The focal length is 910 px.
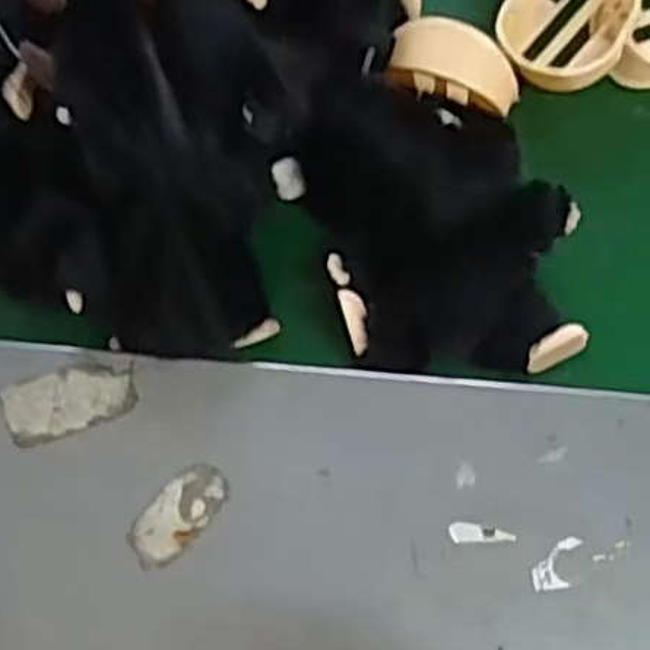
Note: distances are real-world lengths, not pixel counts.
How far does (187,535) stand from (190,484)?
0.063 ft

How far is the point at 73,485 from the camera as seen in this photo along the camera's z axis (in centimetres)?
33.0

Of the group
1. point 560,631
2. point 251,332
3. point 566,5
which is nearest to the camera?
point 560,631

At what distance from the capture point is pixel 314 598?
1.030ft

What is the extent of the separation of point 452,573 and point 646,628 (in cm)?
7.2

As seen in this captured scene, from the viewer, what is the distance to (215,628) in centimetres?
31.0

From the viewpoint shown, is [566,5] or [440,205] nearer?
[440,205]

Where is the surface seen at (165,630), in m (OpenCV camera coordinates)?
(-0.057, 0.108, 0.309)

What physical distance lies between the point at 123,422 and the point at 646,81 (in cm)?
26.7

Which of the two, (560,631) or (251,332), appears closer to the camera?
(560,631)

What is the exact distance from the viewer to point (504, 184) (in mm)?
368

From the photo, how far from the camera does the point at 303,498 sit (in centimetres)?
32.9

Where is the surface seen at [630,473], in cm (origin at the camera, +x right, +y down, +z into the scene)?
(11.3, 5.6, 33.5)

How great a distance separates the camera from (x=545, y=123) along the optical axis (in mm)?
423

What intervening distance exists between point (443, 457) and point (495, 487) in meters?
0.022

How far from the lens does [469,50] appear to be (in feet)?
1.266

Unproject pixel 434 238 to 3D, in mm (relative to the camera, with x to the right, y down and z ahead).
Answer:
(42, -30, 365)

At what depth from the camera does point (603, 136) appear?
0.420m

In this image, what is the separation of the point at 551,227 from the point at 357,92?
0.091 m

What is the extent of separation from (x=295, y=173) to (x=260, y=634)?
0.195 m

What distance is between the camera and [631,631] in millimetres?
313

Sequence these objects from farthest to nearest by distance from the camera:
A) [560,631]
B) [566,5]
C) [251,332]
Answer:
[566,5]
[251,332]
[560,631]
